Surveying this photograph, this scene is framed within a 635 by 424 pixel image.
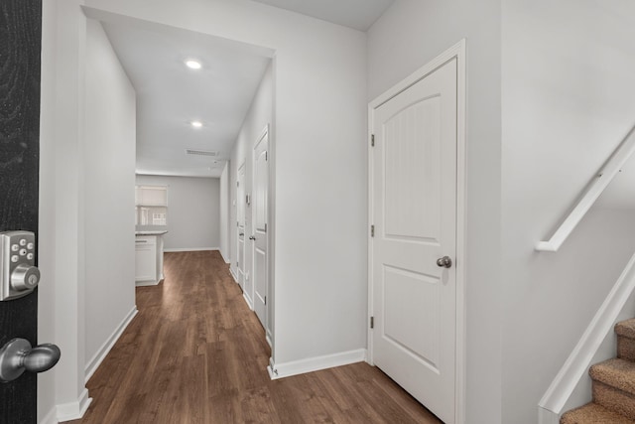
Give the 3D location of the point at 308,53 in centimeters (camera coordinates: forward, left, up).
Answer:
(227, 7, 124)

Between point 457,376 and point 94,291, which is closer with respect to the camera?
point 457,376

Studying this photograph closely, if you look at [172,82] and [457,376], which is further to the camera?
[172,82]

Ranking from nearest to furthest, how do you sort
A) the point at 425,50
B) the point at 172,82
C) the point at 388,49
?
the point at 425,50 < the point at 388,49 < the point at 172,82

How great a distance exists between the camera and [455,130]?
5.16 feet

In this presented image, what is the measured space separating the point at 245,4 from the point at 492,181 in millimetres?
2038

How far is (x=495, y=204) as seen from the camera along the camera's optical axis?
4.49 feet

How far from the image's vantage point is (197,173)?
961 centimetres

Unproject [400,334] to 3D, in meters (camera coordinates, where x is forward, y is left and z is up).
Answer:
(2.01, -0.57, -0.84)

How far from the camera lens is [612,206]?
1.68 m

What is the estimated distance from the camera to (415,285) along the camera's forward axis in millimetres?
1877

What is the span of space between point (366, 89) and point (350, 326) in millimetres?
1963

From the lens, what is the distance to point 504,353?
1.34 metres

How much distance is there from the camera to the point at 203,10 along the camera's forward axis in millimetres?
1994

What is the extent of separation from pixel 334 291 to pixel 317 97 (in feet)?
5.07

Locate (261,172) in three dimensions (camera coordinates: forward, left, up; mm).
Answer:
(3150, 608, 431)

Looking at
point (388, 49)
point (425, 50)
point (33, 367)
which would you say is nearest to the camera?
point (33, 367)

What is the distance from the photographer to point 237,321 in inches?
130

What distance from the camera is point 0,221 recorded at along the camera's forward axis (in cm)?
50

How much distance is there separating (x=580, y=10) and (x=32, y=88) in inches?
91.7

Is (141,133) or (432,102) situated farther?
(141,133)

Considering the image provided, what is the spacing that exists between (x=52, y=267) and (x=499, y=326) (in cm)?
240

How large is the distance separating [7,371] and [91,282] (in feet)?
6.79
